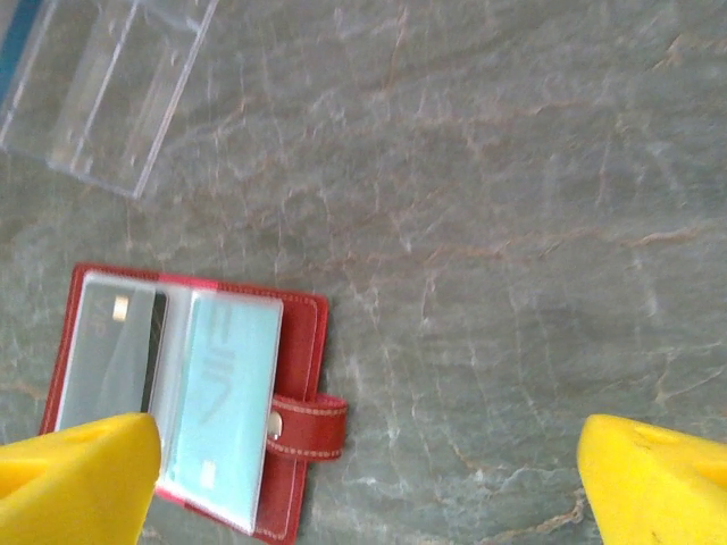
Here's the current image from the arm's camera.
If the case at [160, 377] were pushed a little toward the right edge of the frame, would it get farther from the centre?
no
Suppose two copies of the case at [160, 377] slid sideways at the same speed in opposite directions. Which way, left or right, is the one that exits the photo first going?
left
